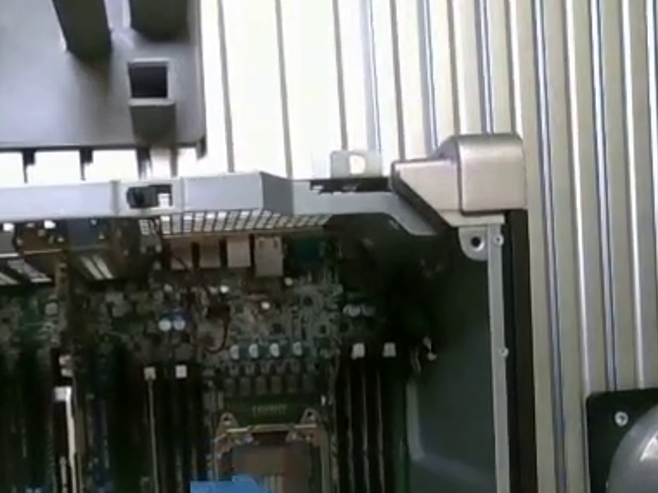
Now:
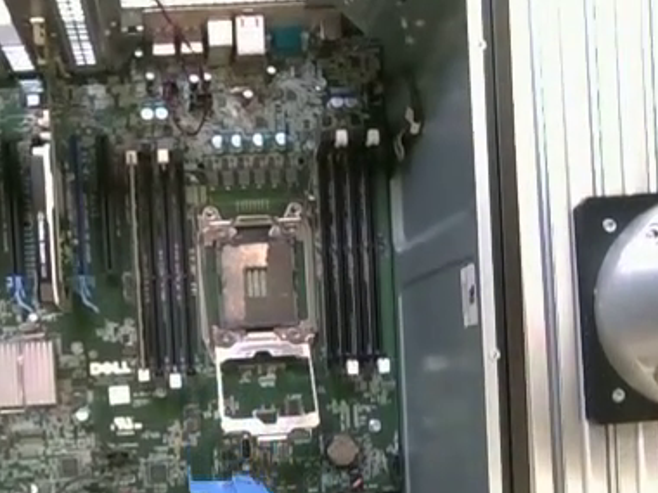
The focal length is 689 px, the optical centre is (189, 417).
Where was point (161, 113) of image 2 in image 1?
[179, 324]
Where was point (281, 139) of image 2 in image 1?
[298, 348]
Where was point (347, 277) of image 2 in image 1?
[362, 481]
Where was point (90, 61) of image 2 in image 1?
[109, 276]
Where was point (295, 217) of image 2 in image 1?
[311, 423]
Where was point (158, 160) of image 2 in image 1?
[176, 375]
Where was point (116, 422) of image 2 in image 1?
out of view
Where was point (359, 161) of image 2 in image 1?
[375, 368]
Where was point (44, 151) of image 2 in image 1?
[65, 394]
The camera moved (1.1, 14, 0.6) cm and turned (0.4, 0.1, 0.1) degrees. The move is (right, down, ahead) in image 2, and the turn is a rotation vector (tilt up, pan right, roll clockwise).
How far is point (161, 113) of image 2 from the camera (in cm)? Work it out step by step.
Match in image 1: (179, 324)
Lens distortion: small
Corrected for the turn = (179, 324) rotated by (-0.4, -0.1, -0.1) degrees = (178, 329)
Disparity in y = 329 - 113 = 216 px
Pixels from centre = 329 - 417 = -88 px
Depth = (focal length · move down - pixels from centre · move ahead) / disparity = (689 · 14 - (-88) · 0.6) / 216 = (9646 - (-52.8)) / 216 = 9698.8 / 216 = 44.9 cm
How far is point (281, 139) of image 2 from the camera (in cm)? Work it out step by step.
Match in image 1: (298, 348)
Lens distortion: small
Corrected for the turn = (298, 348) rotated by (-0.4, -0.1, -0.1) degrees = (297, 353)
Disparity in y = 353 - 139 = 214 px
Pixels from centre = 353 - 417 = -64 px
Depth = (focal length · move down - pixels from centre · move ahead) / disparity = (689 · 14 - (-64) · 0.6) / 214 = (9646 - (-38.4)) / 214 = 9684.4 / 214 = 45.3 cm
